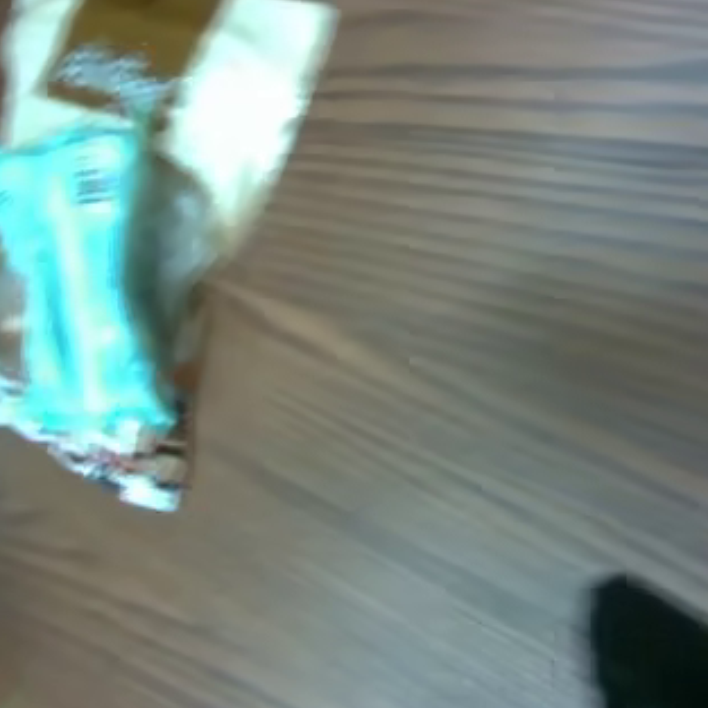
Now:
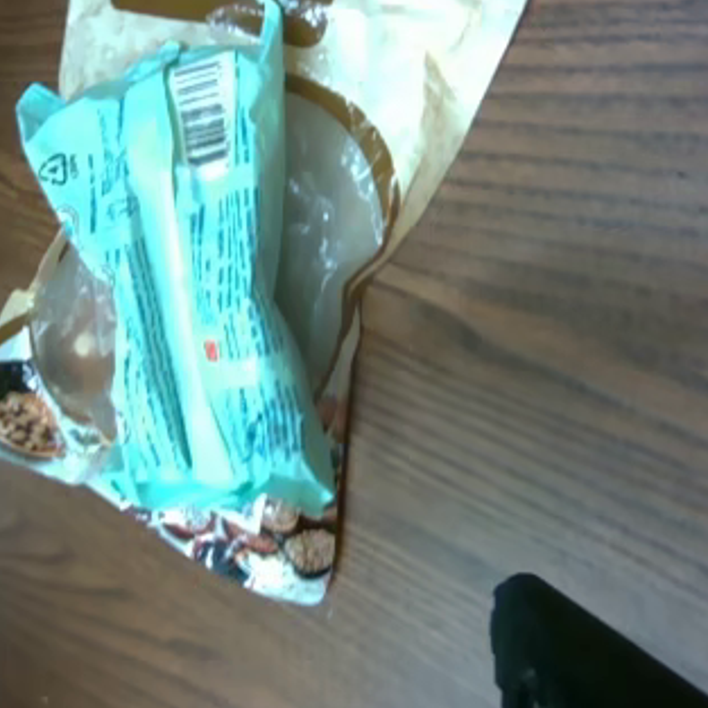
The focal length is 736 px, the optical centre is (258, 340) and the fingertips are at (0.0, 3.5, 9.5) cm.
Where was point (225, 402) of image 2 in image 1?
[103, 358]
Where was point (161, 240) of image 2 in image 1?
[62, 252]
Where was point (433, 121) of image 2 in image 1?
[246, 185]
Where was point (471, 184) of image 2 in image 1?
[272, 226]
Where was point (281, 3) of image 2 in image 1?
[148, 106]
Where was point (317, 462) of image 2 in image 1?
[162, 398]
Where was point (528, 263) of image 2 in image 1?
[301, 275]
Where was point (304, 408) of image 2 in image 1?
[152, 361]
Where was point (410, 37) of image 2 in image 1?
[231, 131]
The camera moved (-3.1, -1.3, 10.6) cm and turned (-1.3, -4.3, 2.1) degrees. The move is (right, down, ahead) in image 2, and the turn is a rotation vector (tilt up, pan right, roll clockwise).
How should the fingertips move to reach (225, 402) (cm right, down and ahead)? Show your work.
Same point in image 1: (103, 358)
Lens distortion: small
With the camera's turn undone = (103, 358) rotated by (1.3, 4.3, -2.1) degrees = (160, 346)
Shift in x = 160 - 225 = -65 px
Pixels from centre = 160 - 258 = -98 px
Depth = (focal length * move right - pixels from centre * move ahead) / shift = (736 * (-3.1) - (-98) * 10.6) / (-65) = (-2281.6 - (-1038.8)) / (-65) = -1242.8 / (-65) = 19.1 cm
Right of the camera = (x - centre x) * depth / focal length = (225 - 258) * 19.1 / 736 = -0.9 cm
Down from the camera = (y - centre y) * depth / focal length = (402 - 340) * 19.1 / 736 = 1.6 cm
Offset = (right, down, depth) - fingertips = (-0.9, 1.6, 19.1) - (0.0, 3.5, 9.5) = (-0.9, -1.9, 9.6) cm
Between the fingers? no
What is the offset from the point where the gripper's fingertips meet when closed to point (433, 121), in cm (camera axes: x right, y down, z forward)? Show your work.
Same point in image 1: (246, 185)
Lens distortion: small
With the camera's turn undone = (246, 185) rotated by (1.3, 4.3, -2.1) degrees = (295, 167)
Shift in x = 295 - 433 = -138 px
Pixels from centre = 295 - 258 = 37 px
Depth = (focal length * move right - pixels from centre * move ahead) / shift = (736 * (-3.1) - 37 * 10.6) / (-138) = (-2281.6 - 392.2) / (-138) = -2673.8 / (-138) = 19.4 cm
Right of the camera = (x - centre x) * depth / focal length = (433 - 258) * 19.4 / 736 = 4.6 cm
Down from the camera = (y - centre y) * depth / focal length = (121 - 340) * 19.4 / 736 = -5.8 cm
Offset = (right, down, depth) - fingertips = (4.6, -5.8, 19.4) - (0.0, 3.5, 9.5) = (4.6, -9.3, 9.9) cm
Between the fingers? no
